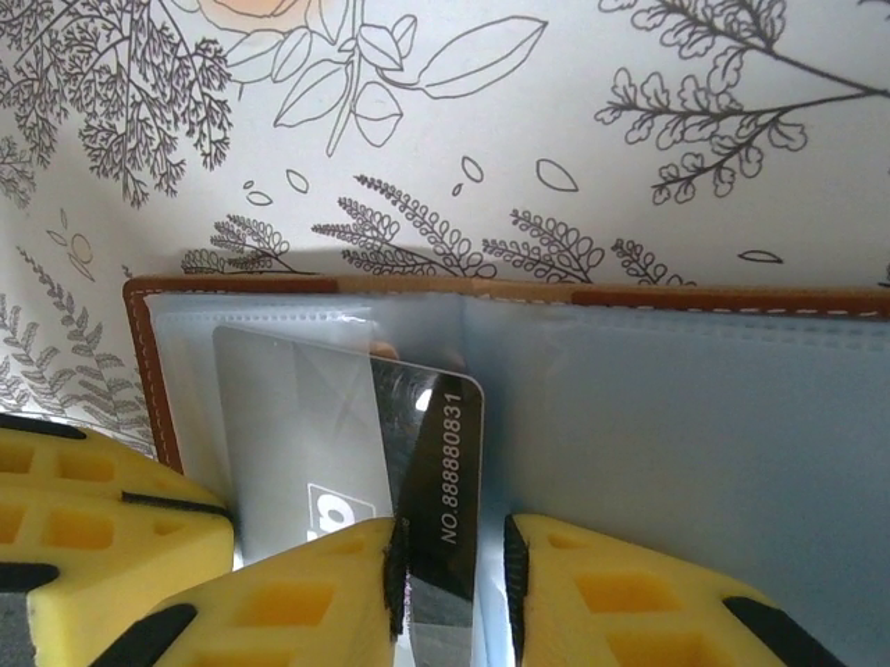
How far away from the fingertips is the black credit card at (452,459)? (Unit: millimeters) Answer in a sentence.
The black credit card at (452,459) is located 16 mm from the end effector's fingertips.
